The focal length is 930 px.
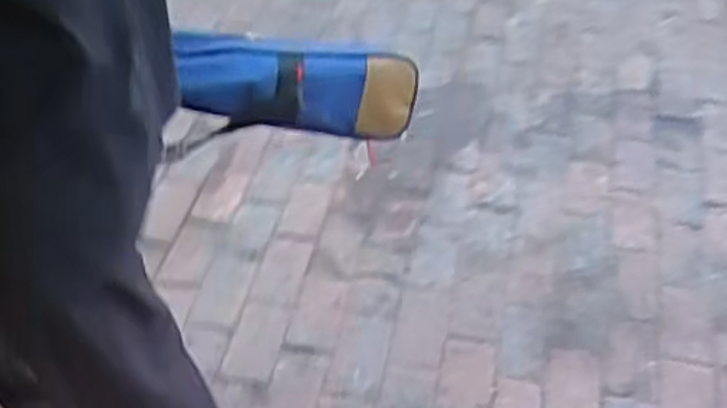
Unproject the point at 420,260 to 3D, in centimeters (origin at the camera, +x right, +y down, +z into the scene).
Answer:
(11.7, 12.0, 196.5)

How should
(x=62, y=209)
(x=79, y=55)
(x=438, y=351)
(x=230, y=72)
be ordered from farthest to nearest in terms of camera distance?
(x=438, y=351) > (x=230, y=72) > (x=62, y=209) > (x=79, y=55)

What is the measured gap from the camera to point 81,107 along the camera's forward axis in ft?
2.65

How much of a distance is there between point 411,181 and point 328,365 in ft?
1.82

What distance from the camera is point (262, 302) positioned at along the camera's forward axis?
1.87 m

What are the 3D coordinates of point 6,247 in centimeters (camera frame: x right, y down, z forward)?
(-33.9, 4.1, 86.3)

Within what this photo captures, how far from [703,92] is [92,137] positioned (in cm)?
188.0

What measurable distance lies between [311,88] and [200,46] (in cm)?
16.1

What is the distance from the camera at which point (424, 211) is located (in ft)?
6.80

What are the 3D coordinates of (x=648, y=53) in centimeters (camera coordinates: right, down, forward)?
(73.9, -38.8, 251.3)

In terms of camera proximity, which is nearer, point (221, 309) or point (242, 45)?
point (242, 45)

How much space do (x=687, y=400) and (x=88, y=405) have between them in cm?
107.0

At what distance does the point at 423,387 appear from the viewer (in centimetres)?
171.6

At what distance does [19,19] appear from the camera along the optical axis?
2.336 ft

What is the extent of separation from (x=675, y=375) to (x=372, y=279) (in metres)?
0.61

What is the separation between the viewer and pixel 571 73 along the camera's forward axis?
2.41 metres

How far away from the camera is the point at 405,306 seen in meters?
1.87

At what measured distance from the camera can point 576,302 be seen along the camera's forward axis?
6.138 ft

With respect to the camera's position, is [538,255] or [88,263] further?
[538,255]

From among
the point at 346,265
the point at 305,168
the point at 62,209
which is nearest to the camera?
the point at 62,209

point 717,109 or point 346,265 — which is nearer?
point 346,265

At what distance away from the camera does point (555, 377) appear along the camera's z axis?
5.689ft

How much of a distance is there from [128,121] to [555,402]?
1.07 metres
